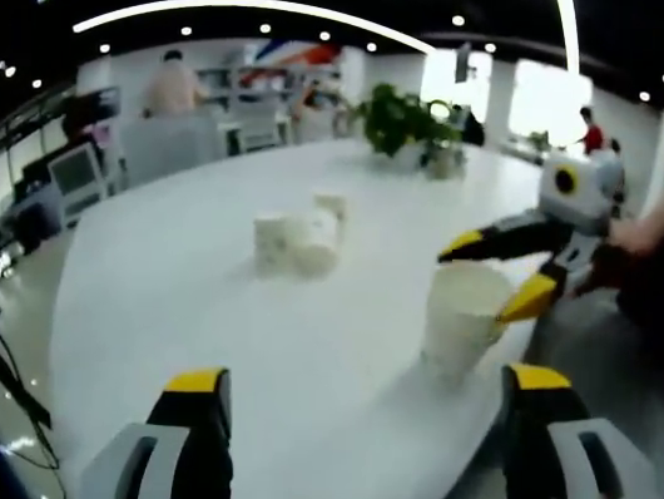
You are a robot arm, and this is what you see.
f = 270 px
Need the farther of point 262,450 and point 333,194 from the camera.
(a) point 262,450 (b) point 333,194
b
Let me know the depth of point 454,153.
(a) 0.794 m (b) 1.506 m
a
How far from the camera would you say point 164,179 is?
(a) 1.681 m (b) 0.878 m (c) 0.458 m (d) 0.239 m
b
Quick one: how much further out is point 262,74 than point 296,482?
(a) 2.294 m (b) 4.153 m
b
Please tell me the depth of point 467,360 as seen from the camera.
(a) 0.192 m (b) 0.473 m (c) 0.301 m (d) 0.122 m
a
